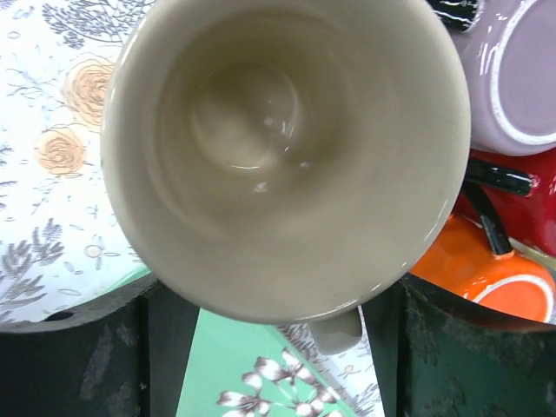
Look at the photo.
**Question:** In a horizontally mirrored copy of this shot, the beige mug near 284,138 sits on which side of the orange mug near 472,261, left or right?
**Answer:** Right

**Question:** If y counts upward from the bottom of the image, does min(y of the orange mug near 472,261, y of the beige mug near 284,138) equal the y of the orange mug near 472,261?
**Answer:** Yes

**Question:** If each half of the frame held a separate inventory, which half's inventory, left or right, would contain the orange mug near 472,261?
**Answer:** Right

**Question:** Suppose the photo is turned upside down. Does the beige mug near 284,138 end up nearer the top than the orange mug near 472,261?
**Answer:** No

